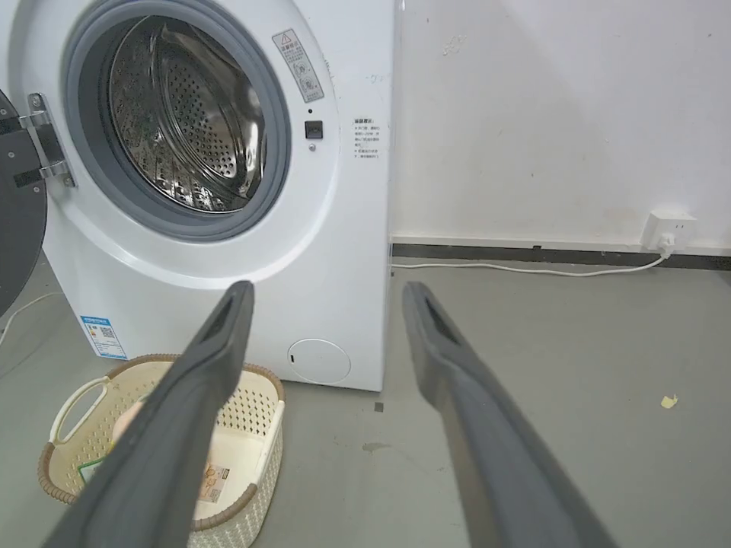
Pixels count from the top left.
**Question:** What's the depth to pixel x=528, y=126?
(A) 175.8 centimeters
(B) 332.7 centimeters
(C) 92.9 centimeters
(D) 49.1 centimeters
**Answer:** C

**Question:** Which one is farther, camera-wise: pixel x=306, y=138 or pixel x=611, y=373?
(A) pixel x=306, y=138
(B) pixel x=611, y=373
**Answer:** B

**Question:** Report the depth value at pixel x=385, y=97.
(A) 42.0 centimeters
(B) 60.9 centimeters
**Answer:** A

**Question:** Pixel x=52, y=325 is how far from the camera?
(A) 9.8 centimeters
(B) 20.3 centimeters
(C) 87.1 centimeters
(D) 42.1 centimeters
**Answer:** C

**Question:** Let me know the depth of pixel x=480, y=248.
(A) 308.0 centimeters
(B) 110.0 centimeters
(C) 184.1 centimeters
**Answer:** B

